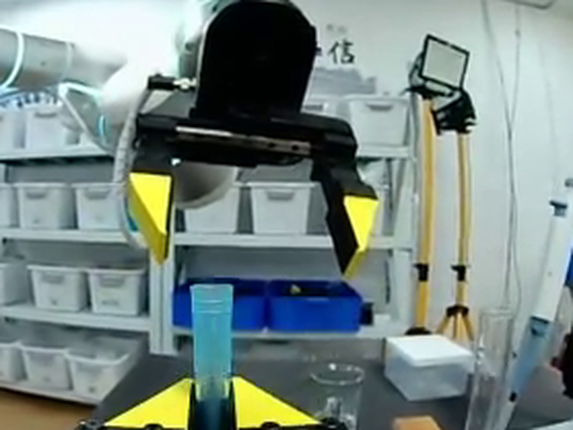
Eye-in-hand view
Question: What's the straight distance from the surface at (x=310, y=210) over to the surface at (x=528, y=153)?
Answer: 1.63 m.

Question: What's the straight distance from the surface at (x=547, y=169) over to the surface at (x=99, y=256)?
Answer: 2.90 m.

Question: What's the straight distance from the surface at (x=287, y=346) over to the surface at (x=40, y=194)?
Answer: 1.50 m.

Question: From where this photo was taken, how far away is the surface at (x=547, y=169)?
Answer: 2.55 m.

